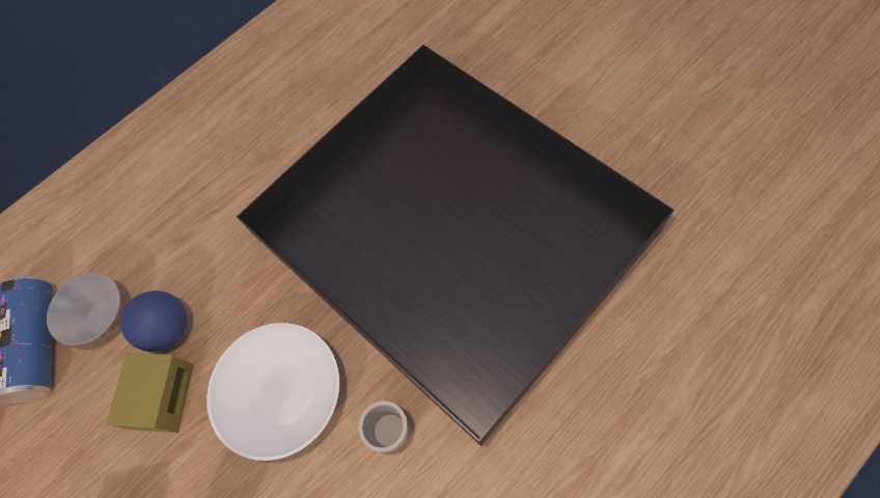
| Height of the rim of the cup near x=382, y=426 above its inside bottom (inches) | 1.6 inches |
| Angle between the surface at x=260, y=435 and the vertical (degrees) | 54 deg |
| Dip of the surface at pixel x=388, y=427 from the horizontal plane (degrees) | 0 deg |
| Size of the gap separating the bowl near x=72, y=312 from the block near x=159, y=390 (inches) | 1.7 inches |
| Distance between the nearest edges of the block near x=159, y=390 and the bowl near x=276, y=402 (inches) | 1.6 inches |
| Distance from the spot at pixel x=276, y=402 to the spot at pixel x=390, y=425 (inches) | 4.9 inches |
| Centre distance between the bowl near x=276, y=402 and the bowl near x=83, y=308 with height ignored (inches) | 9.5 inches |
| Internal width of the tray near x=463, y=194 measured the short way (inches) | 12.2 inches |
